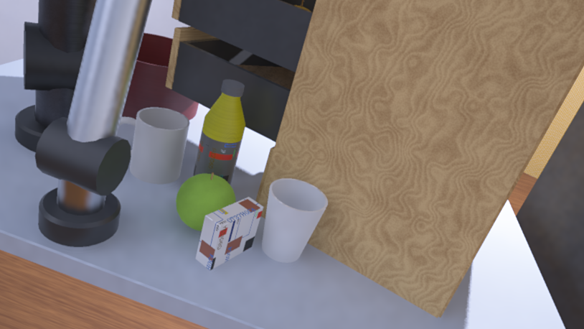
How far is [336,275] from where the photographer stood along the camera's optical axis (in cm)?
64.4

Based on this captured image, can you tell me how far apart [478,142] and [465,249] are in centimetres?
13.6

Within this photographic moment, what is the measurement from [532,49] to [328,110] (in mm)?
243

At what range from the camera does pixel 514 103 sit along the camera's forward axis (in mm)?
507

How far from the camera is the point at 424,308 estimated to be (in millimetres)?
629

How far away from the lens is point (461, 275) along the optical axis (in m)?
0.595

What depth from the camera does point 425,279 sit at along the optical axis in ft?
2.021

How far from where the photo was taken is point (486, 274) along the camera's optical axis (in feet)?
2.462

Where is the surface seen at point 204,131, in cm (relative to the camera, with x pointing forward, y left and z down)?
(65.6, 12.3, -4.6)

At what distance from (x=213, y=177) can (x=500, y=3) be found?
39.8cm

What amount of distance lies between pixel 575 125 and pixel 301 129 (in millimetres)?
654

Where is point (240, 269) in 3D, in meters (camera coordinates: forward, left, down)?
(0.601, 0.066, 0.134)

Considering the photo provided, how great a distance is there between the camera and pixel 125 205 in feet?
2.136

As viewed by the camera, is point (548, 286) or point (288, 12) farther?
point (548, 286)

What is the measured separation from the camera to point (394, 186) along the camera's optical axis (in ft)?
1.970

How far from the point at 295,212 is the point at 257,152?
0.337 meters

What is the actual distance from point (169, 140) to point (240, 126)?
115 mm

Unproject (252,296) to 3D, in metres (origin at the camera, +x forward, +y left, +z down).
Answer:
(0.566, 0.048, 0.158)

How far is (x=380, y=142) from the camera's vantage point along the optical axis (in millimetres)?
593
